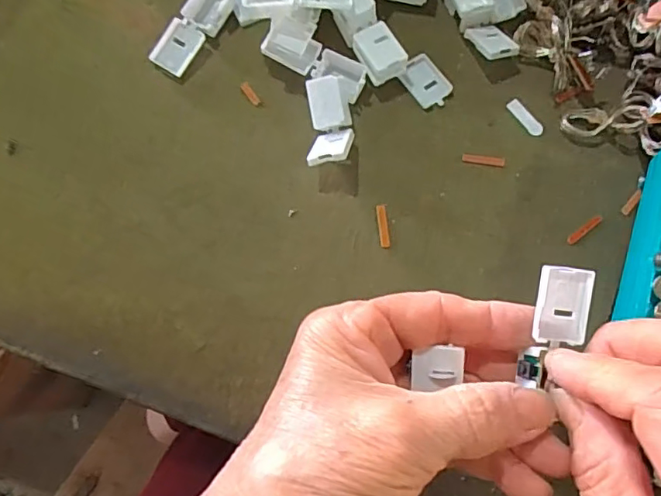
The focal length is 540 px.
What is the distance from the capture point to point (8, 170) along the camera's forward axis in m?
0.28

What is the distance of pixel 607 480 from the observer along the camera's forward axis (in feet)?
0.53

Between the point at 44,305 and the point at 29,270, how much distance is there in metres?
0.02

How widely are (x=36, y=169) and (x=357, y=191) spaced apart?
0.16 metres

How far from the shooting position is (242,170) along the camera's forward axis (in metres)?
0.28

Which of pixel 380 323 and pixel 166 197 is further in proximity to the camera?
pixel 166 197

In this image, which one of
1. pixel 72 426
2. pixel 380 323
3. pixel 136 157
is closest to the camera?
pixel 380 323

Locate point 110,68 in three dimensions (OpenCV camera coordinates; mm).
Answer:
(-117, -95, 293)

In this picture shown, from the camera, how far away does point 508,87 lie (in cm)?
29.1

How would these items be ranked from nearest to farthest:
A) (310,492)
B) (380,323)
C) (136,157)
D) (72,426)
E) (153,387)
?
1. (310,492)
2. (380,323)
3. (153,387)
4. (136,157)
5. (72,426)

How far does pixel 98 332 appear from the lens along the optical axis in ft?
0.85

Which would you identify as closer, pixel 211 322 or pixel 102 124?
pixel 211 322

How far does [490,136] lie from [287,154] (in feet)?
0.35

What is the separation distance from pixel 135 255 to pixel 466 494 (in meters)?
0.19

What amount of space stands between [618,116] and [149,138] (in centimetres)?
24.7

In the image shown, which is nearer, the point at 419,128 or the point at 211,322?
the point at 211,322

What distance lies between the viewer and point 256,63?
0.30 meters

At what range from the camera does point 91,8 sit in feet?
0.99

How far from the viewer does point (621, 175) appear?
276 mm

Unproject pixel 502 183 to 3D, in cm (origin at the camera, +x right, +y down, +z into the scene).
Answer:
(8.9, -3.4, 27.7)

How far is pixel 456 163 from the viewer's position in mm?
281

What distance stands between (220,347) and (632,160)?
0.757ft

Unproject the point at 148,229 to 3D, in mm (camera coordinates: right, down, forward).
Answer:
(-90, -9, 271)
